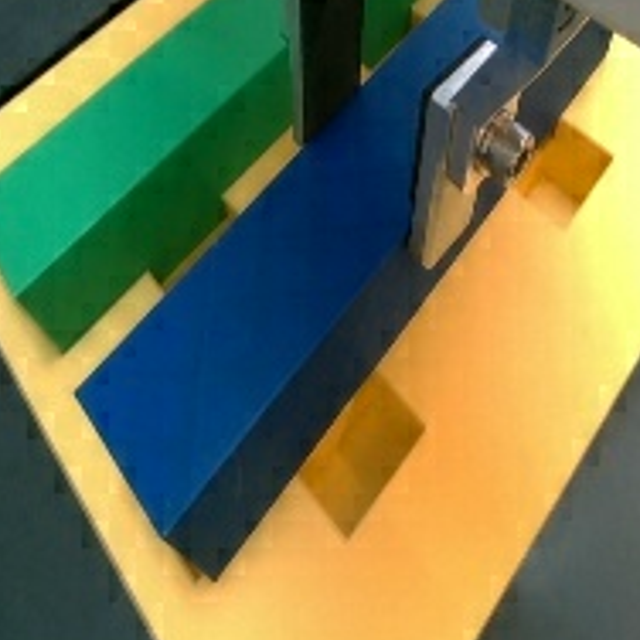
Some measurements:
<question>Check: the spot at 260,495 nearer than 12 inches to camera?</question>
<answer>Yes.</answer>
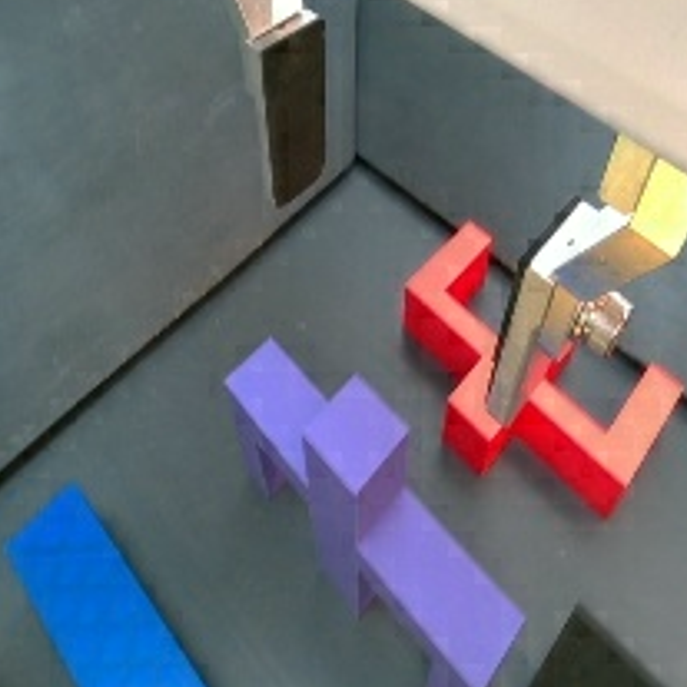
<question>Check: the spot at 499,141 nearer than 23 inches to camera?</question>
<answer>Yes.</answer>
